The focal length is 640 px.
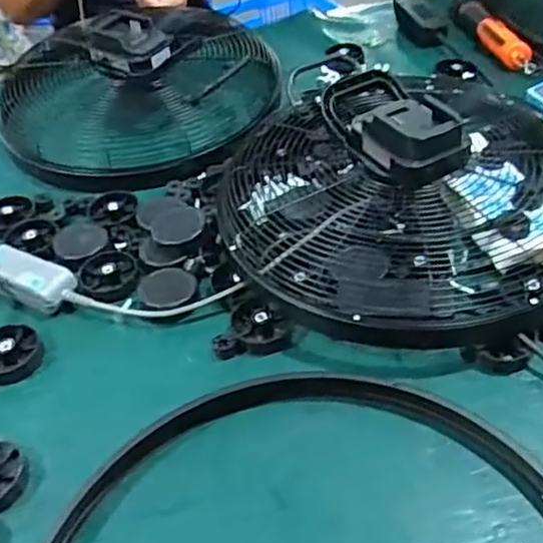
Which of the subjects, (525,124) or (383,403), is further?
(525,124)

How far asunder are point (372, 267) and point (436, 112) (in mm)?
180

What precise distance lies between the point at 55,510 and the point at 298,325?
29.0cm

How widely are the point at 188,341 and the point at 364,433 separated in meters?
0.214

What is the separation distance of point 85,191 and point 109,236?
0.364 feet

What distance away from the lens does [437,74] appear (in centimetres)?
100.3

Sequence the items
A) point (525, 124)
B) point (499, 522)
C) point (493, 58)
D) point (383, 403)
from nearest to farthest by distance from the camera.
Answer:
point (499, 522) < point (383, 403) < point (525, 124) < point (493, 58)

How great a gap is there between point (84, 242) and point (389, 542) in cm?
49.8

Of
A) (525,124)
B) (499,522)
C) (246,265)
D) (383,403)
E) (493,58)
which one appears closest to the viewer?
(499,522)

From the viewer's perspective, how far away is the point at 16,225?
0.832 metres

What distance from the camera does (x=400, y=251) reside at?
2.366 feet

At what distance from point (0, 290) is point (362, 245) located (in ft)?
1.395

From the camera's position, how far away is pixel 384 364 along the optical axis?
64.0cm

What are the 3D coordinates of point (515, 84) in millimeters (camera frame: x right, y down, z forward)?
(388, -296, 1011)

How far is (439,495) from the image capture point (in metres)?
0.539

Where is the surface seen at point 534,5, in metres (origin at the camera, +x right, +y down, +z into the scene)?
(0.490, -0.495, 1.191)

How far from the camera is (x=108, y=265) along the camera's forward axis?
2.496 feet

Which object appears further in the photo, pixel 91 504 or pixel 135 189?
pixel 135 189

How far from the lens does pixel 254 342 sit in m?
0.664

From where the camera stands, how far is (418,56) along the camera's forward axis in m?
1.068

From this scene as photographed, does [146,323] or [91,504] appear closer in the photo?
[91,504]

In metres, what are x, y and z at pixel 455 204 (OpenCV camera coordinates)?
(0.220, -0.080, 0.759)

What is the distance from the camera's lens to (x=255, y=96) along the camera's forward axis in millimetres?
980
